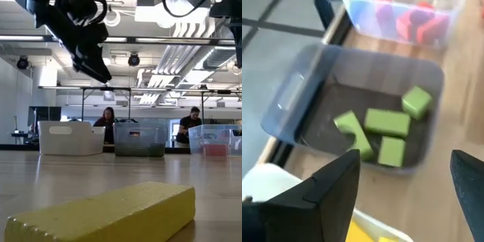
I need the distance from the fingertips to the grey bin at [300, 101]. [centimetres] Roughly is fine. 25
